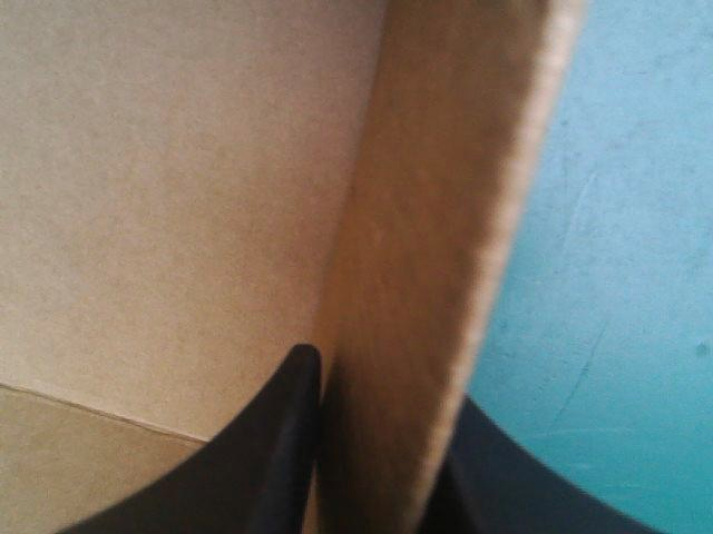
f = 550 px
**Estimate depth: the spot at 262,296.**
19.2 centimeters or so.

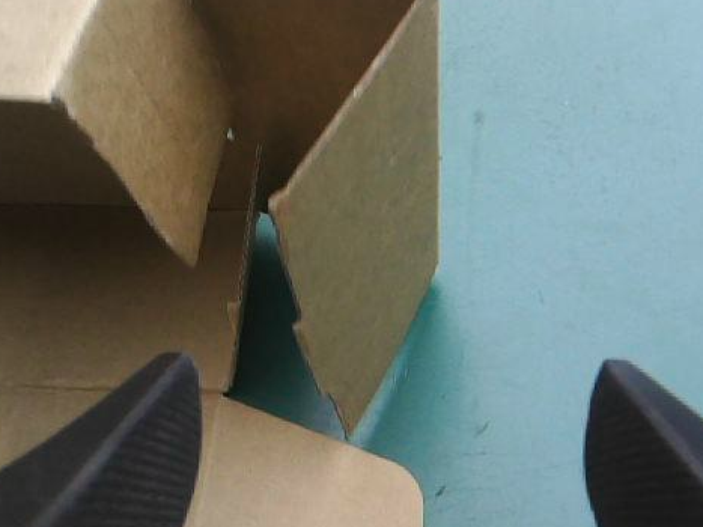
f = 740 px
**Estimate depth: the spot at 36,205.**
44.0 centimeters or so.

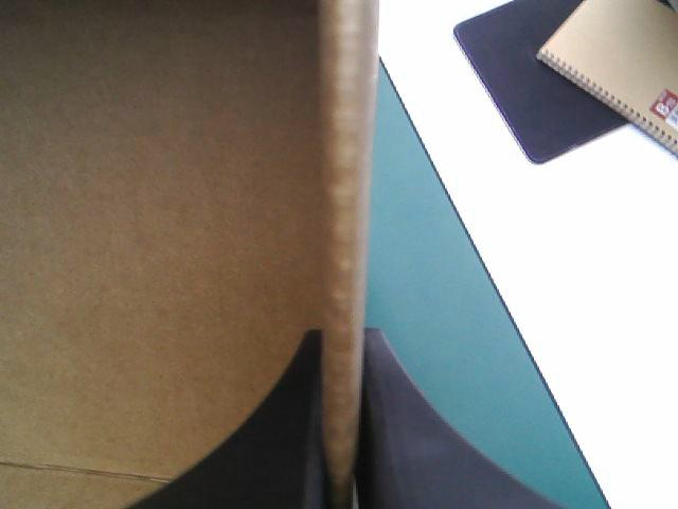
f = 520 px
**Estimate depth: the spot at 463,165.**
46.4 centimeters or so.

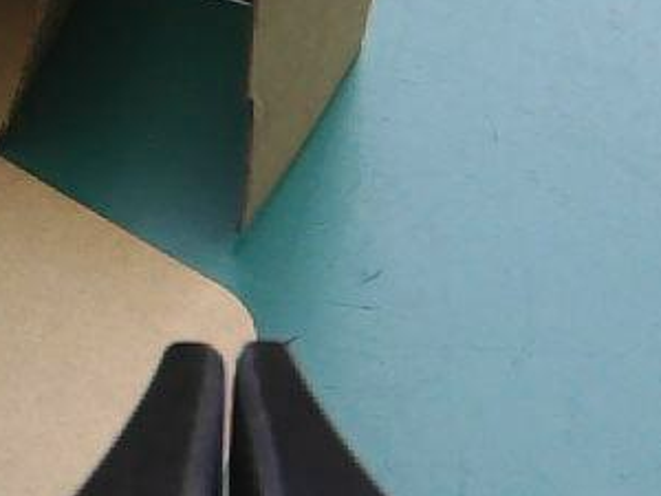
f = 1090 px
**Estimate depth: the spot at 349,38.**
35.0 centimeters or so.

